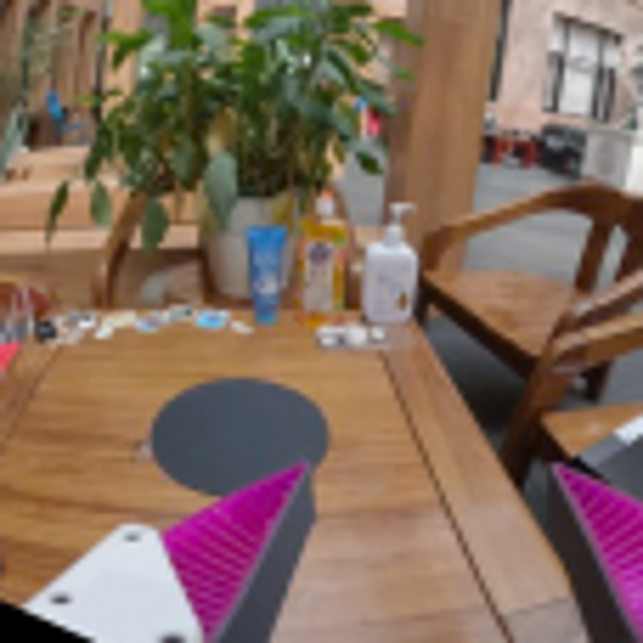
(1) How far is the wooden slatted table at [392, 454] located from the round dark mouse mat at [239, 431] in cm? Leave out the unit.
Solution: 17.7
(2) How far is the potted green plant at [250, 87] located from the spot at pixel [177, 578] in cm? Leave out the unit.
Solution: 124.2
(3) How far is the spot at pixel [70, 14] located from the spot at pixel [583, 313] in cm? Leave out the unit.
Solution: 812.2
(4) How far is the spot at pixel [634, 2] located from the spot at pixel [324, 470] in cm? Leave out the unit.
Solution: 910.4
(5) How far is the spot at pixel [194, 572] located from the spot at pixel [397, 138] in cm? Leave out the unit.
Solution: 193.1
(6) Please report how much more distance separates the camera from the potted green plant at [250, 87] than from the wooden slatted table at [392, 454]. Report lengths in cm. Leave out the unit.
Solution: 60.8
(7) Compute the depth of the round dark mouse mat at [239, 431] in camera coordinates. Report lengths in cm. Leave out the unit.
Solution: 56.5
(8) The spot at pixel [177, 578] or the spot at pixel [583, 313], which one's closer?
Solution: spot at pixel [177, 578]
